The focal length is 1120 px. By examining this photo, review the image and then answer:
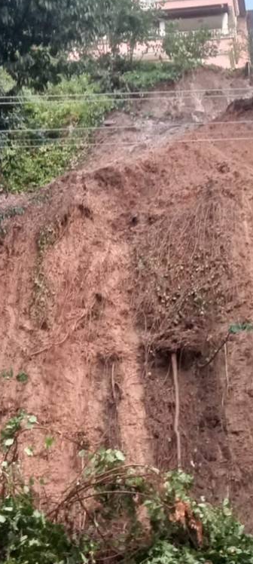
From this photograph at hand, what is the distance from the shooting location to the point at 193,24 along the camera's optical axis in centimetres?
2315

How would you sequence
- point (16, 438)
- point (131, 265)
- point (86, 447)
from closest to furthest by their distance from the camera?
point (16, 438)
point (86, 447)
point (131, 265)

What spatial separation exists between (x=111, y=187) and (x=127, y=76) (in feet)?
15.2

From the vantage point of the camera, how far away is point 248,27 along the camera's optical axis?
28.4 m

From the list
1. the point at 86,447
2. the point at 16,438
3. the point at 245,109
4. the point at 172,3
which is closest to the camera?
the point at 16,438

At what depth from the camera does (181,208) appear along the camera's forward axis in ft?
49.8

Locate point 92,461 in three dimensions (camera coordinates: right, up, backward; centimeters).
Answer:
(-32, -169, -1048)

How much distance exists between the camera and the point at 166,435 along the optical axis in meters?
13.1

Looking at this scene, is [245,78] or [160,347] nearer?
[160,347]

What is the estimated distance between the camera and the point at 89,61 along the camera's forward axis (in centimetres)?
1726

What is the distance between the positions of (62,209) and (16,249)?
86 cm

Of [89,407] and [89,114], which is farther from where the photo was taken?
[89,114]

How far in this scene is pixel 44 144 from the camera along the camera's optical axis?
703 inches

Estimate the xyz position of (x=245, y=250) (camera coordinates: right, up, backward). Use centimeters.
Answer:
(154, 40, -1461)

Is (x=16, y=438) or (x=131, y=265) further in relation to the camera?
(x=131, y=265)

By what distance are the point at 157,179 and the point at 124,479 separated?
638 centimetres

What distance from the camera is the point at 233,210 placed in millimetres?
15113

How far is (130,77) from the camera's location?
1999cm

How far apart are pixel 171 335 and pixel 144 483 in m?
3.39

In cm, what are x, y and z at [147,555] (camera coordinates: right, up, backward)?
(19, -259, -1052)

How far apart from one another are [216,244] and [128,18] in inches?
279

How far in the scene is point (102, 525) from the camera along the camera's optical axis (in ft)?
34.6

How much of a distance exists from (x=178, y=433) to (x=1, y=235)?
14.6 feet
